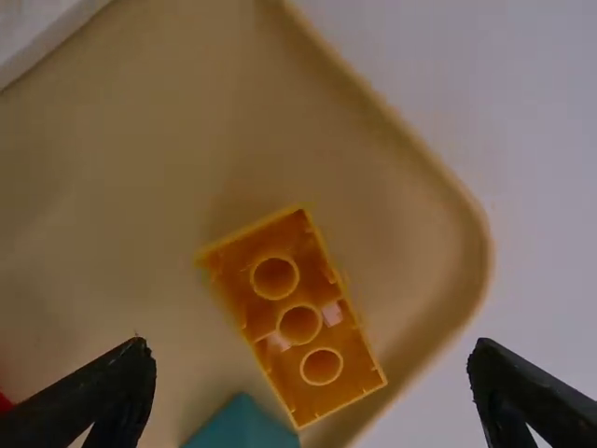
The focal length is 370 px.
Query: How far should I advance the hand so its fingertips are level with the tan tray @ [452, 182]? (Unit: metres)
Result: 0.046
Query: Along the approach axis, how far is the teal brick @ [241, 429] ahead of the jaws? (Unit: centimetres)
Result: 0.9
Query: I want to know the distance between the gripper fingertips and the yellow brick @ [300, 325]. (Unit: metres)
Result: 0.012
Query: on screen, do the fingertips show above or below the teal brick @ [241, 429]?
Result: above
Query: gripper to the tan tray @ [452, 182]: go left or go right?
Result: right
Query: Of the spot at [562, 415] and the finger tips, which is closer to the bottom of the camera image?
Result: the spot at [562, 415]
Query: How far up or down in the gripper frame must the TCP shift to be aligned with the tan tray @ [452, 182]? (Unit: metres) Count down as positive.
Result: -0.033
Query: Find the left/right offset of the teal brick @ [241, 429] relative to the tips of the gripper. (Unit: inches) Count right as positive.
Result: -0.9
